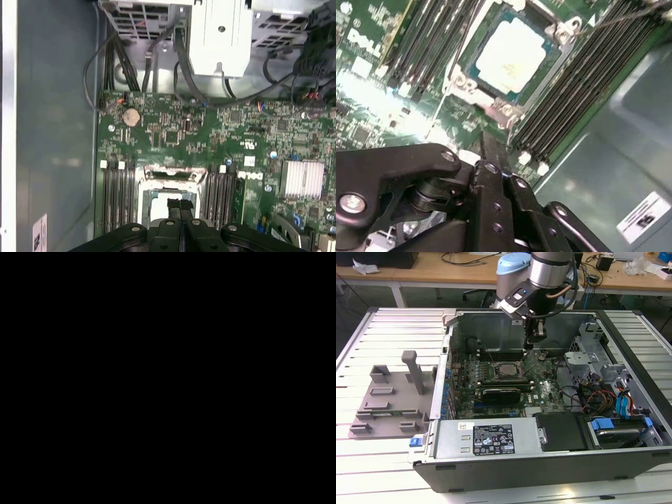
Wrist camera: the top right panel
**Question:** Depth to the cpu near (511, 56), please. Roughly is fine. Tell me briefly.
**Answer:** The distance from the camera to the cpu near (511, 56) is 9 inches.

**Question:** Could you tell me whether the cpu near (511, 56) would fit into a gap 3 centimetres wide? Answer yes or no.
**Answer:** No.

